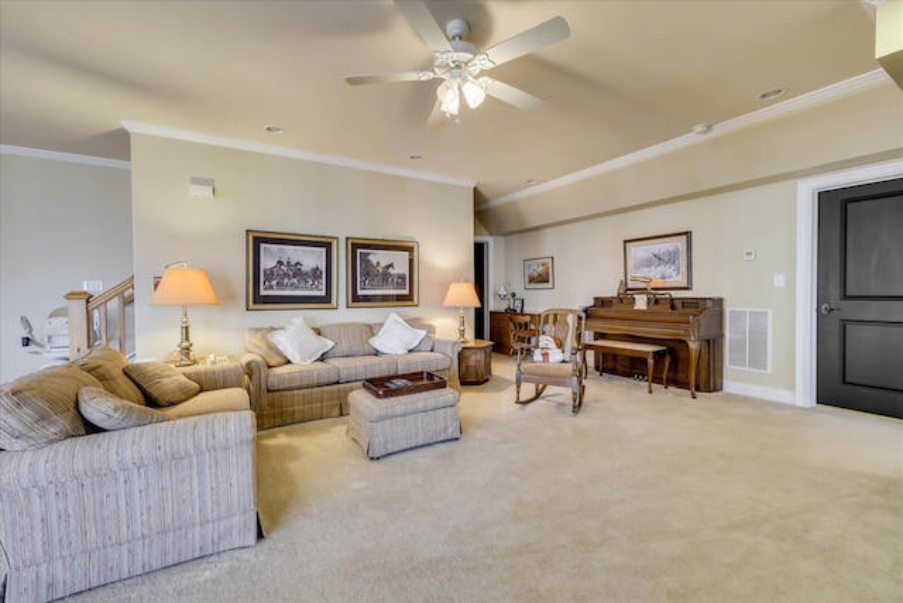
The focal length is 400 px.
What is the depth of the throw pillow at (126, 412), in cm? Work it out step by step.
Endpoints: (82, 388), (167, 420)
Physical size ≈ 39.2 cm
Apparent size = √((167 - 82)² + (420 - 388)²) = 91 px
Depth = focal length × physical size / apparent size = 400 × 39.2 / 91 = 172.3 cm
